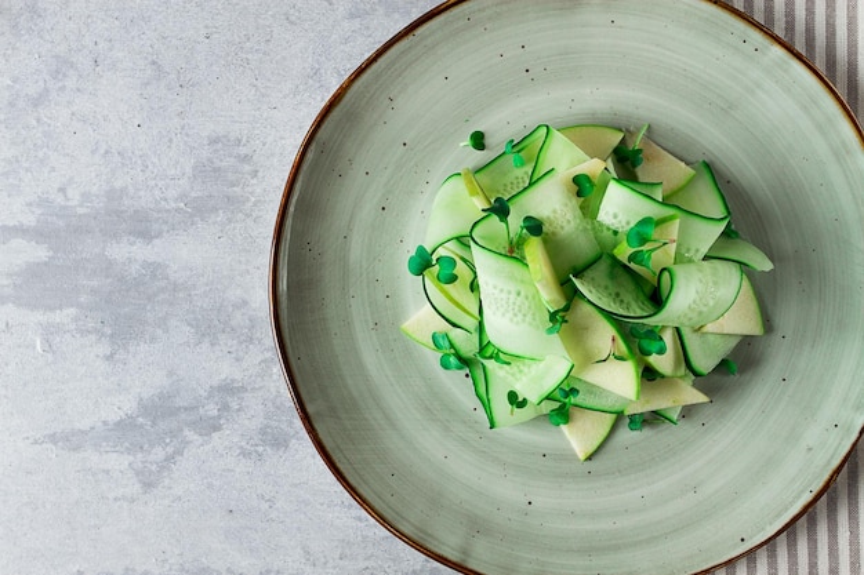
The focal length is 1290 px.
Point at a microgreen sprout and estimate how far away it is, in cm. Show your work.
Location: (523, 226)
Endpoints: (492, 204), (538, 236)
Span in the image = √((538 − 492)² + (236 − 204)²) = 56 px
Actual span ≈ 2.3 cm
Distance = focal length × actual span / span in the image = 1290 × 2.3 / 56 = 53.0 cm
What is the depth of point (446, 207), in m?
0.559
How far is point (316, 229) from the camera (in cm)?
57.4
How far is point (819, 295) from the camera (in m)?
0.572
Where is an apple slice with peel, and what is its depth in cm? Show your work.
Location: (665, 396)
Endpoints: (627, 406), (701, 392)
Span in the image = √((701 − 627)² + (406 − 392)²) = 75 px
Actual span ≈ 3.3 cm
Distance = focal length × actual span / span in the image = 1290 × 3.3 / 75 = 56.8 cm
